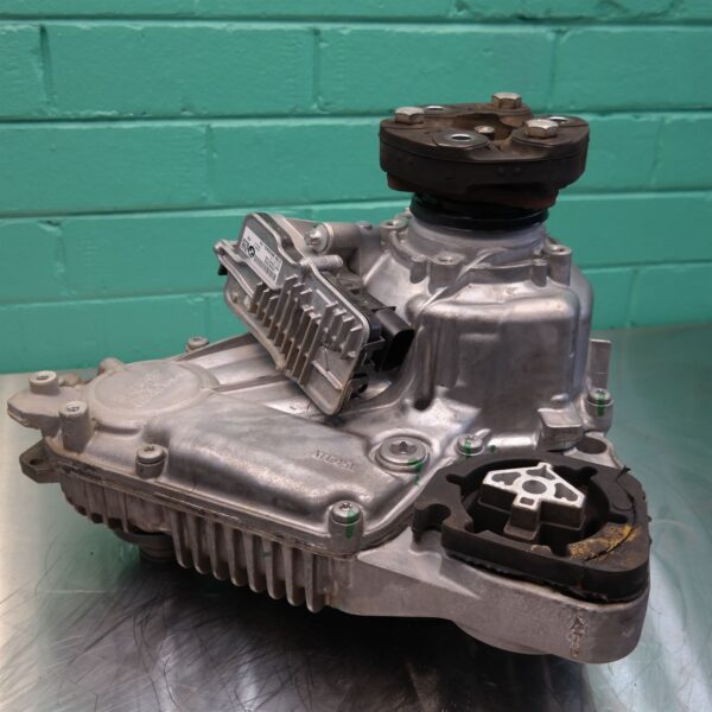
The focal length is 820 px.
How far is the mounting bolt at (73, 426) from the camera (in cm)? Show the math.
Edges: (73, 400), (79, 452)
Actual span ~ 3.3 cm
Span in the image = sqrt((79 - 73)**2 + (452 - 400)**2) = 52 px
Distance from the camera = focal length * actual span / span in the image = 820 * 3.3 / 52 = 52.0 cm
